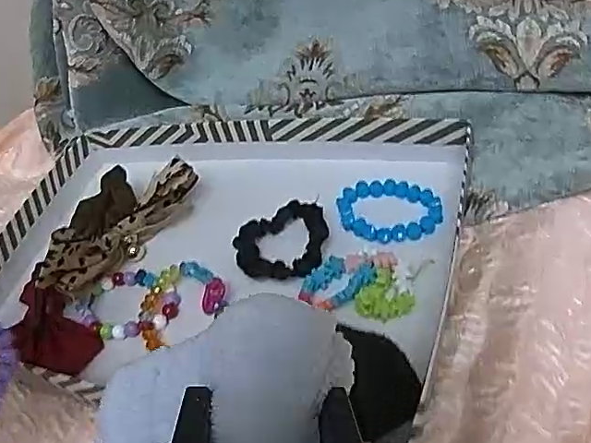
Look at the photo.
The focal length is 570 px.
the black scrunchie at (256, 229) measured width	6 centimeters
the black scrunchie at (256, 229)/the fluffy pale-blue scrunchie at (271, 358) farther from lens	The black scrunchie
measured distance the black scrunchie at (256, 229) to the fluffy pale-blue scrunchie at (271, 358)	25 centimeters
